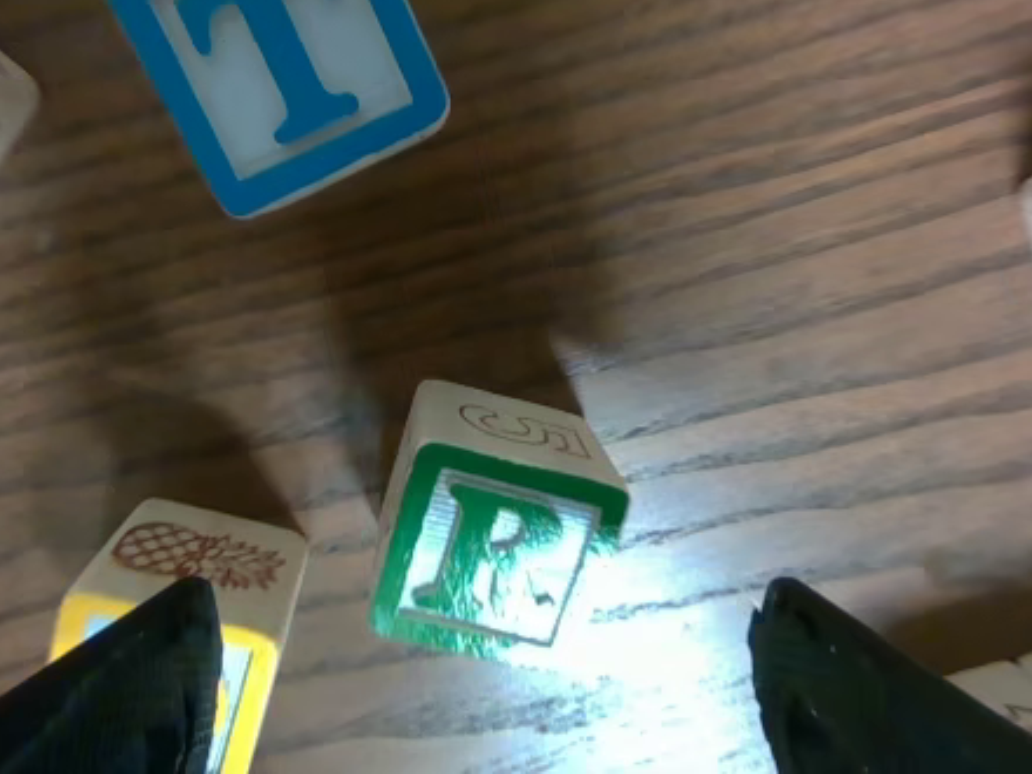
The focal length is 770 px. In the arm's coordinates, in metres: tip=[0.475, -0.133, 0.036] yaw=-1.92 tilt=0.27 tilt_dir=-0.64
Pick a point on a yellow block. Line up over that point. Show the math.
Yellow block: at (256, 669)
Where the gripper would land: (466, 586)
Gap right in the image ≈ -0.029 m
Gap up in the image ≈ -0.012 m
Image right, in the arm's axes = (cos(yaw), sin(yaw)) = (cos(-1.92), sin(-1.92)) = (-0.342, -0.940)
Image up, in the arm's axes = (-sin(yaw), cos(yaw)) = (0.940, -0.342)
Move = gap right × image right + gap up × image up = -0.029 × (-0.342, -0.940) + (-0.012) × (0.940, -0.342) = (-0.001, 0.031) m
Target = tip + move = (0.475, -0.133) + (-0.001, 0.031) = (0.474, -0.102) m
Distance to move = √((-0.001)² + 0.031²) = 0.031 m
Lined up before moving (within 0.02 m)? 0.031 ≥ 0.02, so no
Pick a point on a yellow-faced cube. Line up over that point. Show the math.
Yellow-faced cube: at (179, 540)
Where the gripper would land: (466, 586)
Gap right in the image ≈ -0.044 m
Gap up in the image ≈ 0.000 m
Image right, in the arm's axes = (cos(yaw), sin(yaw)) = (cos(-1.92), sin(-1.92)) = (-0.342, -0.940)
Image up, in the arm's axes = (-sin(yaw), cos(yaw)) = (0.940, -0.342)
Move = gap right × image right + gap up × image up = -0.044 × (-0.342, -0.940) + 0.000 × (0.940, -0.342) = (0.015, 0.041) m
Target = tip + move = (0.475, -0.133) + (0.015, 0.041) = (0.490, -0.092) m
Distance to move = √(0.015² + 0.041²) = 0.044 m
Lined up before moving (within 0.02 m)? 0.044 ≥ 0.02, so no
